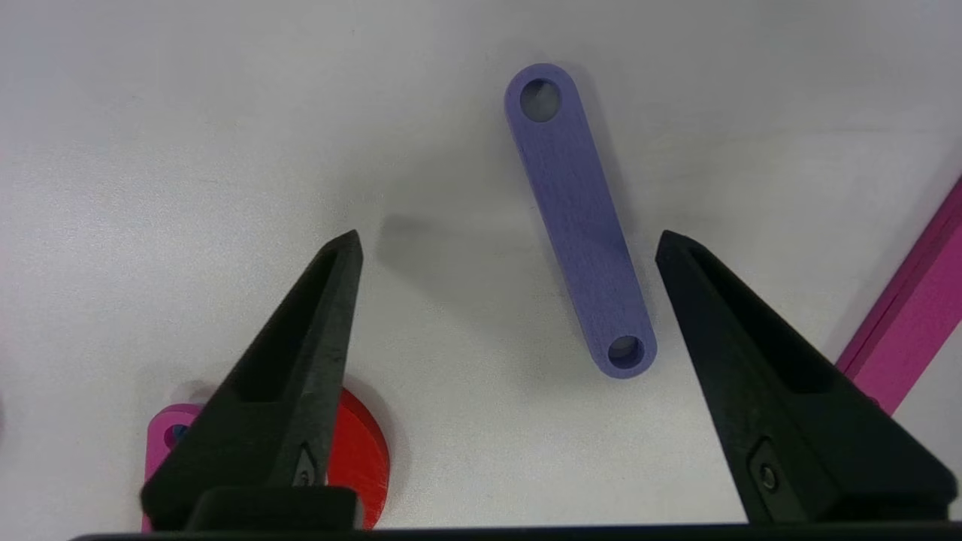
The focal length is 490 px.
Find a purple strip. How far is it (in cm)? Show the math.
Pixel: (577, 226)
Opposite edges: (529, 66), (633, 377)
Size in pixels = √((633 - 529)² + (377 - 66)²) = 328 px
Actual size ≈ 8.7 cm
Depth = focal length × actual size / size in pixels = 490 × 8.7 / 328 = 13.0 cm
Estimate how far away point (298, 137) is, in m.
0.126
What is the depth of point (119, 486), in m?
0.152
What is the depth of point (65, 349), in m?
0.139
